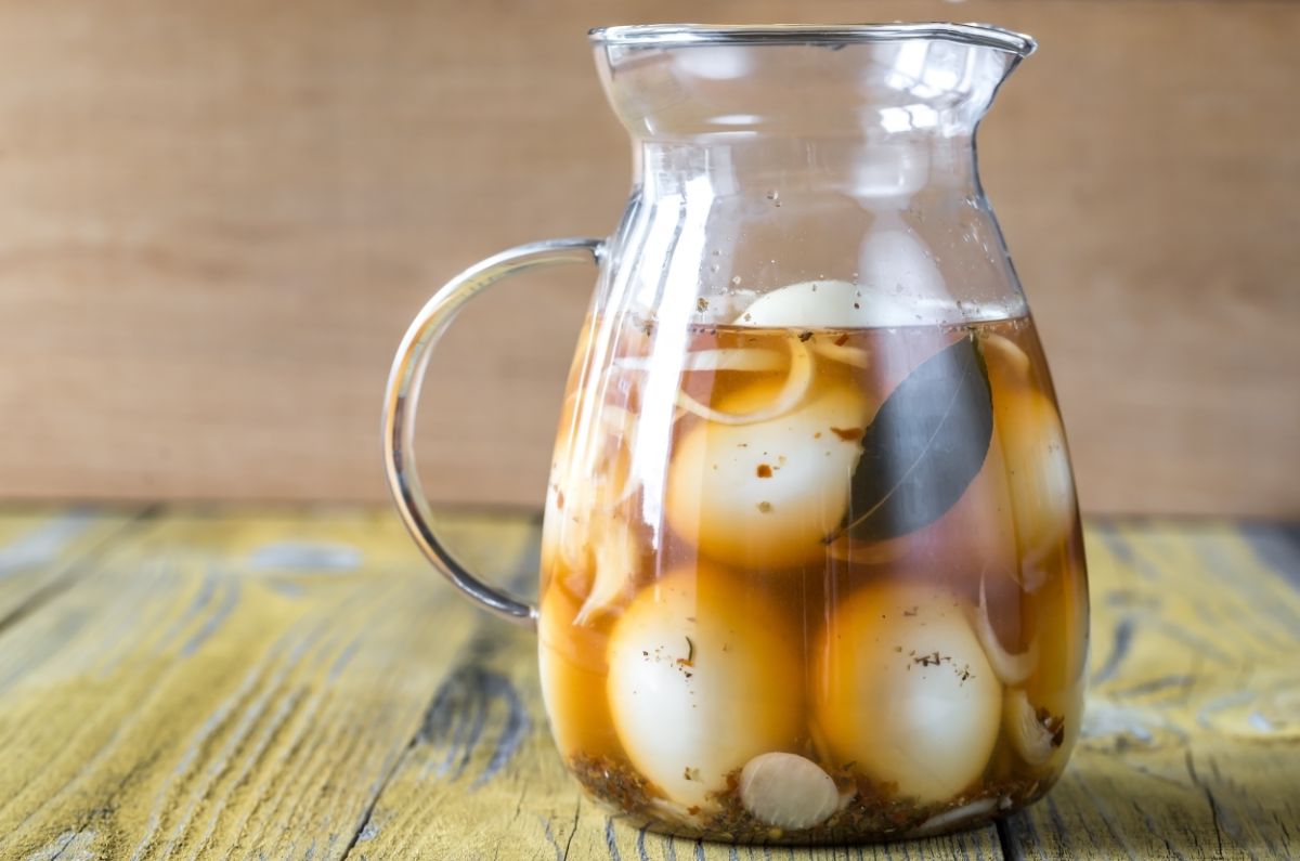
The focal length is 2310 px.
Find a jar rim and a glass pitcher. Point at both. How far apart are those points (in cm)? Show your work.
Jar rim: pixel (810, 33), depth ≈ 51.8 cm
Glass pitcher: pixel (794, 453), depth ≈ 52.3 cm
Difference in the image plane ≈ 9.4 cm
Depth difference = 52.3 - 51.8 = 0.5 cm
Distance = √(difference in the image plane² + depth difference²) = √(9.4² + 0.5²) = 9.4 cm
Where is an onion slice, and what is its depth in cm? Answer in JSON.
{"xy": [775, 406], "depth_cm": 52.6}
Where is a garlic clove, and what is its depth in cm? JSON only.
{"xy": [788, 791], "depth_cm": 53.3}
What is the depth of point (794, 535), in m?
0.522
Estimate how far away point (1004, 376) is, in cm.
54.4
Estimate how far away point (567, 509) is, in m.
0.564
